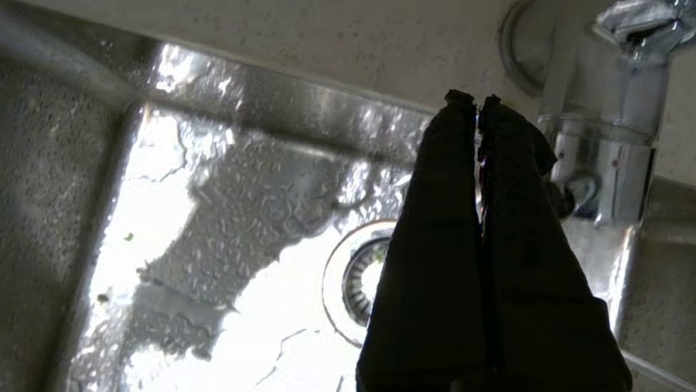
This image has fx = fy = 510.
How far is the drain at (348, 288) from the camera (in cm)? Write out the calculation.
Actual size ~ 9.5 cm
Endpoints: (337, 331), (365, 225)
Apparent size = sqrt((365 - 337)**2 + (331 - 225)**2) = 110 px
Distance = focal length * actual size / apparent size = 510 * 9.5 / 110 = 44.0 cm
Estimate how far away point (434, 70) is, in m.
0.24
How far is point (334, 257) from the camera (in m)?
0.44
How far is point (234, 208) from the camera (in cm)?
41.7
